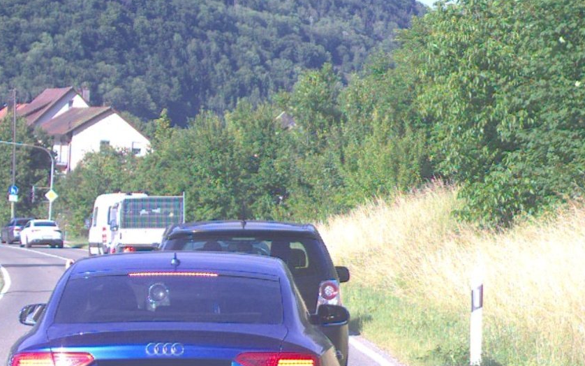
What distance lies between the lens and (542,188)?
53.4 meters

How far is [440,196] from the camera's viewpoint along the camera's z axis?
76415 millimetres

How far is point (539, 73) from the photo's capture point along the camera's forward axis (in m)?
52.8

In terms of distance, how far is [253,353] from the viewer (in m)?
11.7

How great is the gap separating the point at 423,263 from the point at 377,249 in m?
7.11

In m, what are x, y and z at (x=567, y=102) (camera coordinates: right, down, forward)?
(5.47, -1.59, 47.53)

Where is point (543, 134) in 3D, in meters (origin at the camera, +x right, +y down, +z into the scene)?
(4.86, -0.94, 46.29)

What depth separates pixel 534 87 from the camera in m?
47.2

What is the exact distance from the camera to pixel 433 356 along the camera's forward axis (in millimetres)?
27097

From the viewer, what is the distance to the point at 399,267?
163ft

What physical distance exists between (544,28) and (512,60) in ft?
20.4

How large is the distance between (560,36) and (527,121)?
21.5 feet

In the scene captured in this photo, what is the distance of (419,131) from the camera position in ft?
252

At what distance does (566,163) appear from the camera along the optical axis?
155 ft

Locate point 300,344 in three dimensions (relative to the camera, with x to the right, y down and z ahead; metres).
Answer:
(0.04, 0.79, 11.81)
